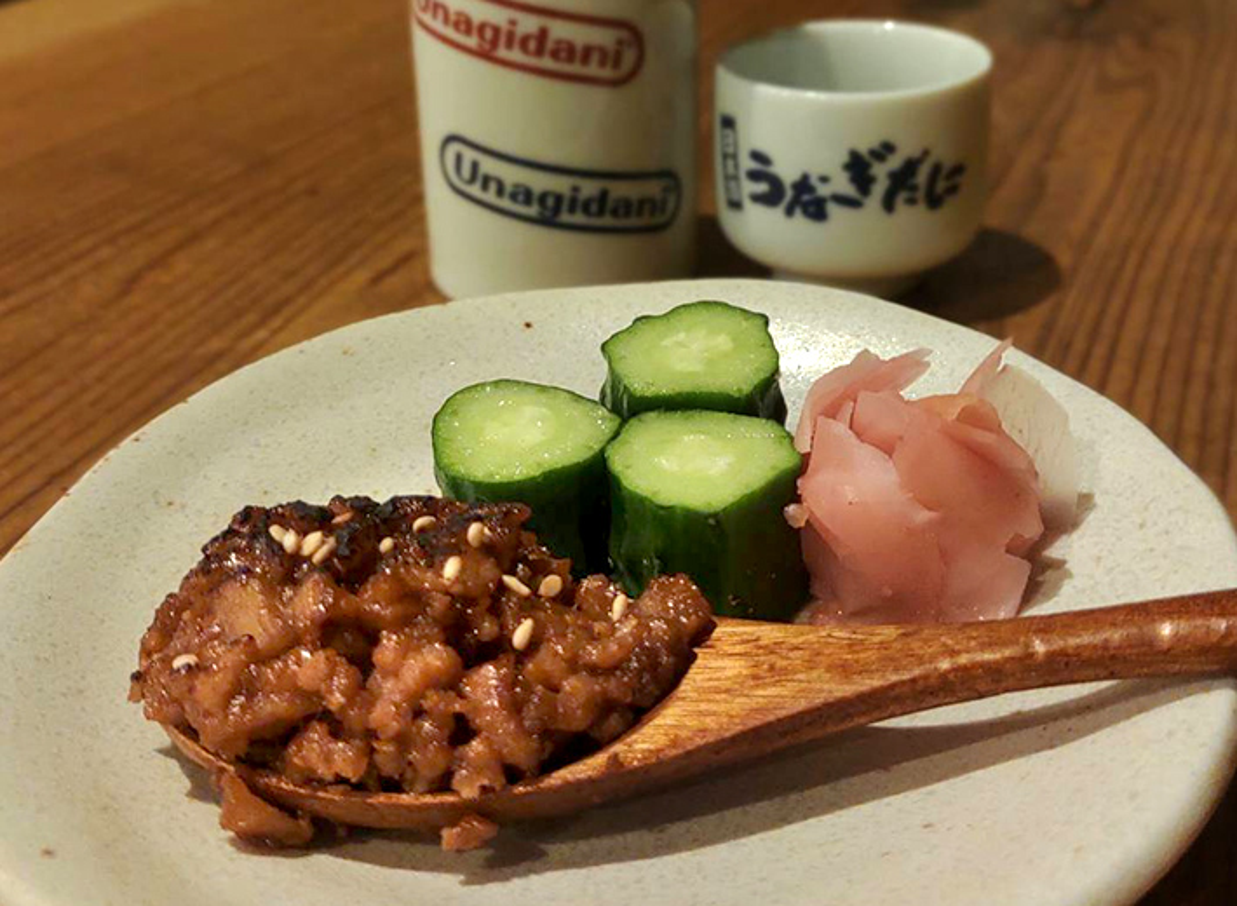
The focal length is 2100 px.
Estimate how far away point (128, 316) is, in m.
0.467
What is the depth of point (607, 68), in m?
0.424
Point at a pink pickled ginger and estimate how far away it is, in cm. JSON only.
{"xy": [913, 497], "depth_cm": 33.0}
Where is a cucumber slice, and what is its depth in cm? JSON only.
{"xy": [708, 509], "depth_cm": 32.7}
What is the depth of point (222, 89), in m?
0.602
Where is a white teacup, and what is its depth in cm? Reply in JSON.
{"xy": [854, 148], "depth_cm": 42.8}
